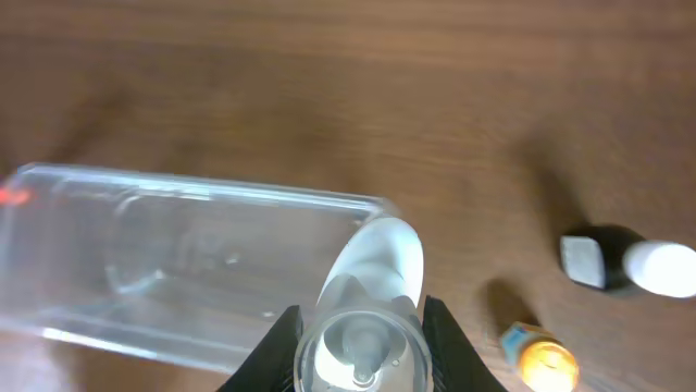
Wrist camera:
- I'd like the distance from the camera to the spot at (x=265, y=351). [cm] Leave out the unit.
= 6.8
- I'd like the distance from the camera to the spot at (x=674, y=330). [cm] Leave out the unit.
= 29.1
- I'd like the distance from the camera to the spot at (x=277, y=168). [cm] Leave out the unit.
= 35.7
- I'd like the distance from the camera to the spot at (x=476, y=70). [cm] Leave out the unit.
= 33.6
- I'd like the distance from the camera to the spot at (x=372, y=372). [cm] Leave out the unit.
= 7.8
